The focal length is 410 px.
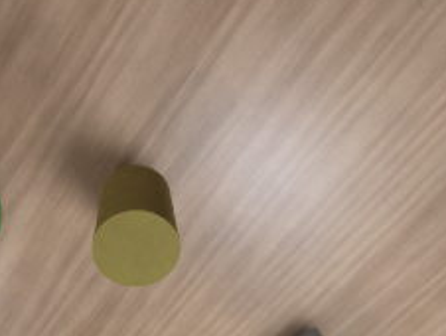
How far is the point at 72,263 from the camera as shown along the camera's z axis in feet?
0.77

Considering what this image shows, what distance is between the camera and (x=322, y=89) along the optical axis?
22.8 cm

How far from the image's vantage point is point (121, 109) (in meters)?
0.21

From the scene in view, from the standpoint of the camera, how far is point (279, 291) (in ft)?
0.88

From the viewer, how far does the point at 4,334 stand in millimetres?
241

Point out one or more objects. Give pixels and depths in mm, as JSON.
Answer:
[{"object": "cylinder", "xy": [135, 227], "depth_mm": 172}]

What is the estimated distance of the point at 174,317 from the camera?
0.26 m

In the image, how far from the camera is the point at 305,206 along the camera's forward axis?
0.822ft
